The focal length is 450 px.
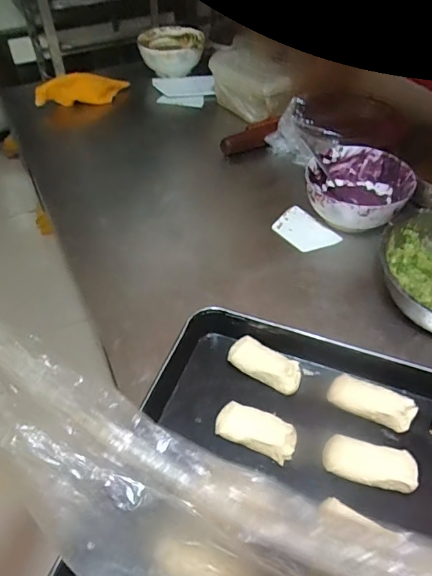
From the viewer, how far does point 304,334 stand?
600 millimetres

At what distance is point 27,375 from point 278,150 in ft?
2.565

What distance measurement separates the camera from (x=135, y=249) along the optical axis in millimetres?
758

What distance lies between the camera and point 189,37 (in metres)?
1.325

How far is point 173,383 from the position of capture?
580mm

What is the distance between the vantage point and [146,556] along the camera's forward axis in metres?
0.360

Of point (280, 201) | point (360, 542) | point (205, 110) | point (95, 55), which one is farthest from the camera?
point (95, 55)

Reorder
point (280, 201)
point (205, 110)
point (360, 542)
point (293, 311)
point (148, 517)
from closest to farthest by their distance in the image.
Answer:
1. point (360, 542)
2. point (148, 517)
3. point (293, 311)
4. point (280, 201)
5. point (205, 110)

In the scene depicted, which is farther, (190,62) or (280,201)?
(190,62)

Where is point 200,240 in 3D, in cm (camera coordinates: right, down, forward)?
(-2.7, -8.2, 76.9)

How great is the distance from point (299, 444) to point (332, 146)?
21.66 inches

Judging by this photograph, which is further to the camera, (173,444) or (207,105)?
(207,105)

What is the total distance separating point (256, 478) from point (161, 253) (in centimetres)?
44.4

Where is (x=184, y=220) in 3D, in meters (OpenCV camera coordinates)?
(-0.057, -0.121, 0.804)

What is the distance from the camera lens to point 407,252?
0.725m

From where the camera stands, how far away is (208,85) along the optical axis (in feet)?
3.938

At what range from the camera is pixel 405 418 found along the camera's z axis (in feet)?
1.740

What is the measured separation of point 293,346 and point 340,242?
0.848ft

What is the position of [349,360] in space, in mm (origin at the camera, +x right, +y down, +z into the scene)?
(177, 96, 592)

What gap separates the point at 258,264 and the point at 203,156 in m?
0.385

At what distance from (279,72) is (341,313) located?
649mm

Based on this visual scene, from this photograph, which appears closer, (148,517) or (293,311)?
(148,517)

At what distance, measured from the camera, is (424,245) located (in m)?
0.746
